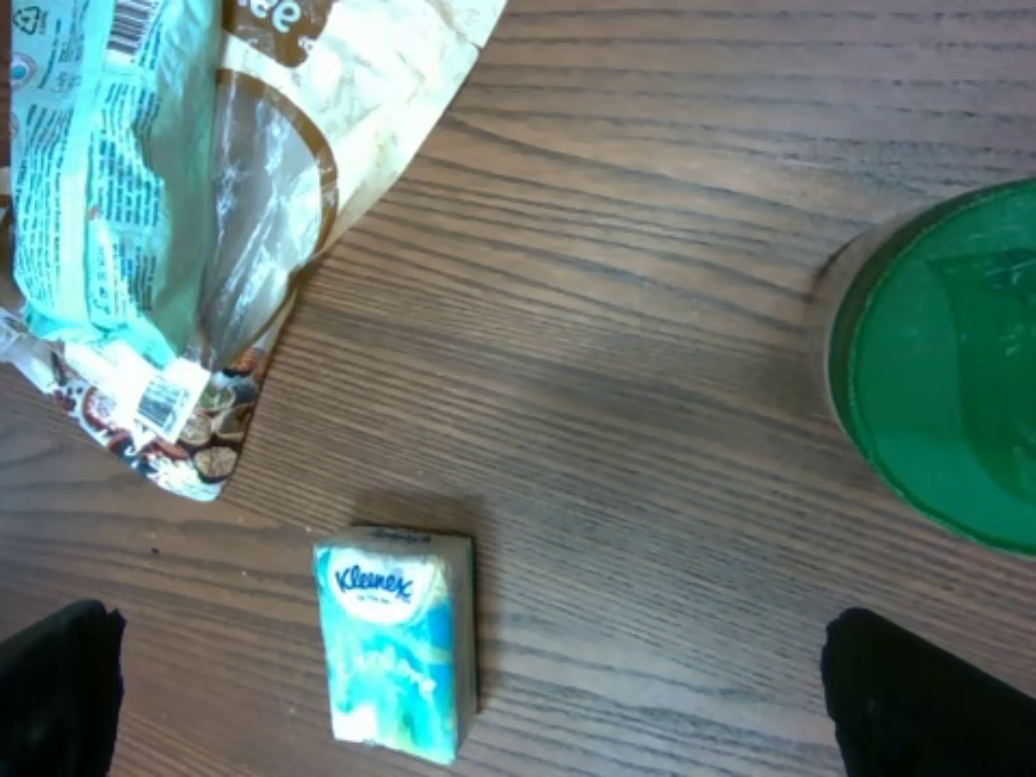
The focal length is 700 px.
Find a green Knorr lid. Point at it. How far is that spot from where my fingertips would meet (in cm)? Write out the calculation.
Where the fingertips would meet: pixel (488, 642), depth: about 9.5 cm
Green Knorr lid: pixel (1015, 355), depth: about 11.8 cm
Forward = object depth - fingertip depth = 11.8 - 9.5 = 2.3 cm
Right of the fingertips: about 8.9 cm
Down from the fingertips: about -4.0 cm
Straight-line distance = sqrt(forward^2 + right^2 + down^2) = sqrt(2.3^2 + 8.9^2 + (-4.0)^2) = 10.0 cm
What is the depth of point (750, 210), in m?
0.204
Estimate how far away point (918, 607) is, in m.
0.205
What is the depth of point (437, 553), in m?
0.234
